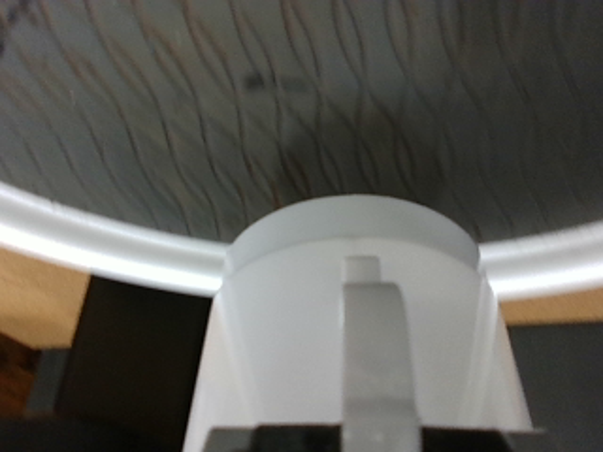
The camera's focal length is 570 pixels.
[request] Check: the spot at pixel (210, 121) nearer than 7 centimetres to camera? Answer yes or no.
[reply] No
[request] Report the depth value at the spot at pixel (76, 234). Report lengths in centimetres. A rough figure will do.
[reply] 18
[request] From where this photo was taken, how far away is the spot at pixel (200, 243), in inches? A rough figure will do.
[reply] 8
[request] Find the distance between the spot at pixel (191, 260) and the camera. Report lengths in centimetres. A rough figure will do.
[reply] 19
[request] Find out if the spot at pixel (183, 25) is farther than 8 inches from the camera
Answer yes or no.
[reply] No
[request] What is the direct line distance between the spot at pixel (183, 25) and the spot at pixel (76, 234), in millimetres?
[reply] 90
